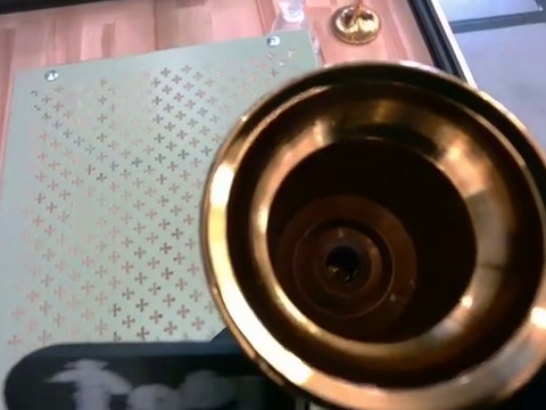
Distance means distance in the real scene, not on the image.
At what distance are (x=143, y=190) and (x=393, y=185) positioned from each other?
193 mm

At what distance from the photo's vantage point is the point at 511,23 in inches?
64.55

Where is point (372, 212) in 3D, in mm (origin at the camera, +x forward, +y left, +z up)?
(107, -29, -2)

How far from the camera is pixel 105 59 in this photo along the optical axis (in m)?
0.292

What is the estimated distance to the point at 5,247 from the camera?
9.39 inches

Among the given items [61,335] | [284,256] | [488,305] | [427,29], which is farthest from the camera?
[427,29]

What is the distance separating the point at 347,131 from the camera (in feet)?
0.293

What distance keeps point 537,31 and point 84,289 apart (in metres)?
2.105

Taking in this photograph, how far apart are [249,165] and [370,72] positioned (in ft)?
0.111

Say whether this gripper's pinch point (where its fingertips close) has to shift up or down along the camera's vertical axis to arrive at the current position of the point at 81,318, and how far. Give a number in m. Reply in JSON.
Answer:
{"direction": "down", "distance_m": 0.048}

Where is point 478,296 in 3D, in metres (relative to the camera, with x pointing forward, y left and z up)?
(0.074, -0.043, -0.019)

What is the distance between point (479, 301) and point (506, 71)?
1.862 metres

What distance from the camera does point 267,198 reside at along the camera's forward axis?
8.1cm

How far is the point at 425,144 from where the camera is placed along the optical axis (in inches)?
3.43

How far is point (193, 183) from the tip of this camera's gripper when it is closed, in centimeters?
16.2

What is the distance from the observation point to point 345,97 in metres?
0.083

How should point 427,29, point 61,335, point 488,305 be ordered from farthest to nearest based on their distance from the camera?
point 427,29
point 61,335
point 488,305

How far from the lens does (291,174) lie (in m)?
0.089

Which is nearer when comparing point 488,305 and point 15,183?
point 488,305

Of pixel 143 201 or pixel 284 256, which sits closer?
pixel 284 256

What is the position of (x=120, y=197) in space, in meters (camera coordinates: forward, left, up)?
(0.250, 0.101, 0.005)

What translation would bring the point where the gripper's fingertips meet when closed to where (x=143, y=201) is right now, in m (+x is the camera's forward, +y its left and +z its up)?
(0.140, 0.101, 0.021)

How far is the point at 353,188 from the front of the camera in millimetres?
104

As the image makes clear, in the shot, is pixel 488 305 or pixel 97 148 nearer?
pixel 488 305

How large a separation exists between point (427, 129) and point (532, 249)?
0.114 feet

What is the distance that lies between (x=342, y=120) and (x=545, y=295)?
0.054 m

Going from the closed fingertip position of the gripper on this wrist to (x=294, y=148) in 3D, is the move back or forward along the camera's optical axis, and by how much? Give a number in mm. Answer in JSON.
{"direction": "back", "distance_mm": 23}
